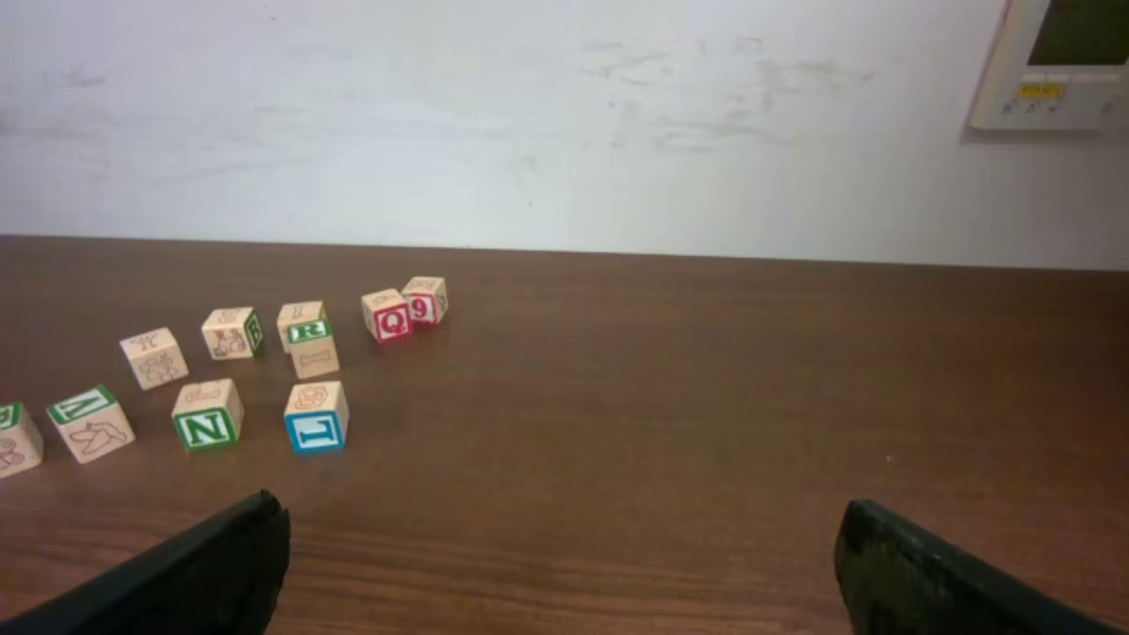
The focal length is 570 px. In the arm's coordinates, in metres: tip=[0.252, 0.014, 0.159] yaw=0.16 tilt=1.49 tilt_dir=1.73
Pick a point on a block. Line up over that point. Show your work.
Block: pixel (89, 415)
Spot straight below the gripper: below the image
Error right in the image: about -0.284 m
Error up in the image: about 0.199 m
Image right, in the arm's axes = (cos(yaw), sin(yaw)) = (cos(0.16), sin(0.16)) = (0.987, 0.159)
Image up, in the arm's axes = (-sin(yaw), cos(yaw)) = (-0.159, 0.987)
Move = error right * image right + error up * image up = -0.284 * (0.987, 0.159) + 0.199 * (-0.159, 0.987) = (-0.312, 0.151) m
Goal = tip + move = (0.252, 0.014) + (-0.312, 0.151) = (-0.060, 0.165) m
Distance to move = sqrt((-0.312)^2 + 0.151^2) = 0.347 m
Lined up before moving (within 0.02 m)? 0.347 >= 0.02, so no
